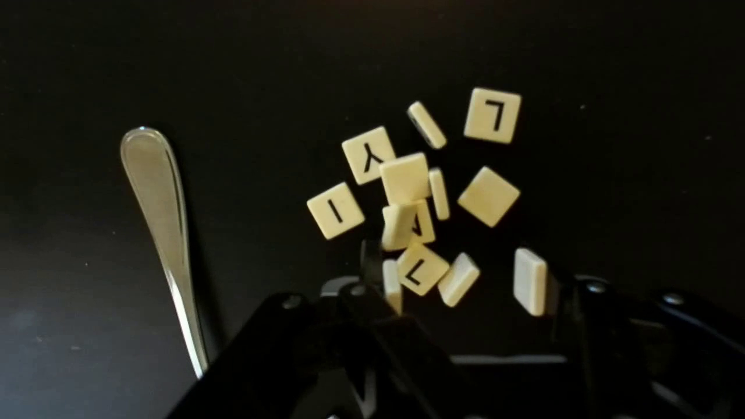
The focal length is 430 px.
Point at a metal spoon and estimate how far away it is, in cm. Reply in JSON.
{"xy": [148, 160], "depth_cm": 18.4}
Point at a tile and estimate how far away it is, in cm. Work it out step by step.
Position in the image: (334, 208)
Opposite edges: (325, 191), (346, 230)
Size in the image = sqrt((346 - 325)^2 + (230 - 191)^2) = 44 px
Physical size ≈ 1.9 cm
Depth = focal length * physical size / size in the image = 430 * 1.9 / 44 = 18.6 cm
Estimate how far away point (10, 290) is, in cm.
20.3
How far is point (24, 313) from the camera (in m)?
0.205
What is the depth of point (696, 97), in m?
0.166
